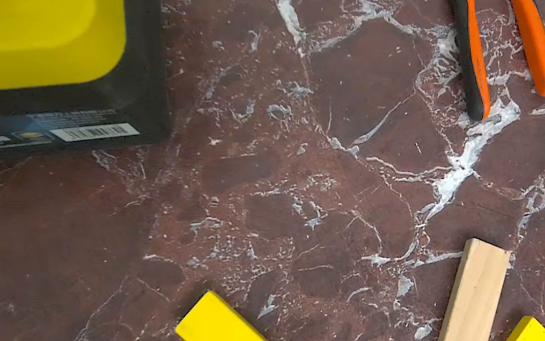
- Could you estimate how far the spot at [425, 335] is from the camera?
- Approximately 295 millimeters.
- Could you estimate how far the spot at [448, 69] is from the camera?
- Approximately 339 millimeters.
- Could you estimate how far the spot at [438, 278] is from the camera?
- Approximately 304 millimeters.
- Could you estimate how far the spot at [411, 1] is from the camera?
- Approximately 354 millimeters.
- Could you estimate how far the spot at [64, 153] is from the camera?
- Approximately 344 millimeters.
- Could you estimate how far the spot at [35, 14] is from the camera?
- Approximately 183 millimeters.
